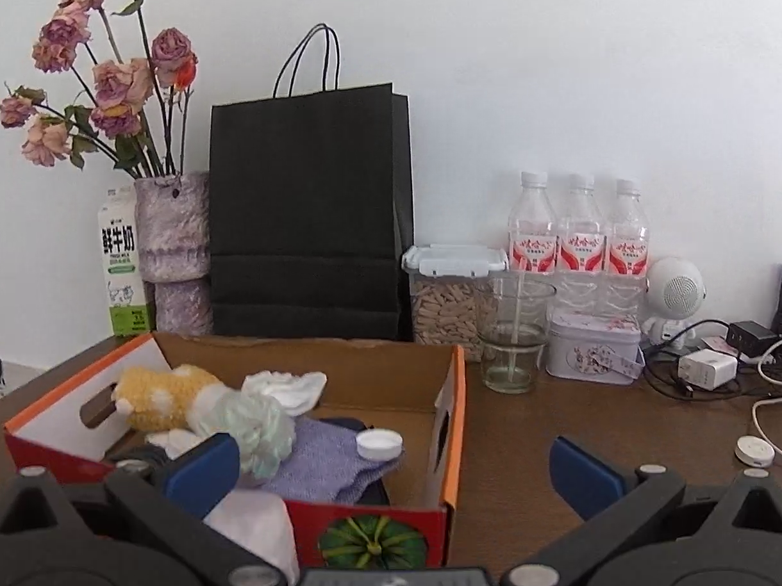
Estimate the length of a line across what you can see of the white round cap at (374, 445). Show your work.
True span ≈ 3.0 cm
Endpoints: (357, 445), (402, 445)
Span in pixels = 402 - 357 = 45 px
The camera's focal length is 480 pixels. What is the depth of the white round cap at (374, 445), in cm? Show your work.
Depth = focal length * true span / span in pixels = 480 * 3.0 / 45 = 32.0 cm
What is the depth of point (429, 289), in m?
0.549
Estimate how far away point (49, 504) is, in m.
0.062
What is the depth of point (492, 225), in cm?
62.3
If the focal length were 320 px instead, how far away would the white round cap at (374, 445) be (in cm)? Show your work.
Depth = focal length * true span / span in pixels = 320 * 3.0 / 45 = 21.3 cm
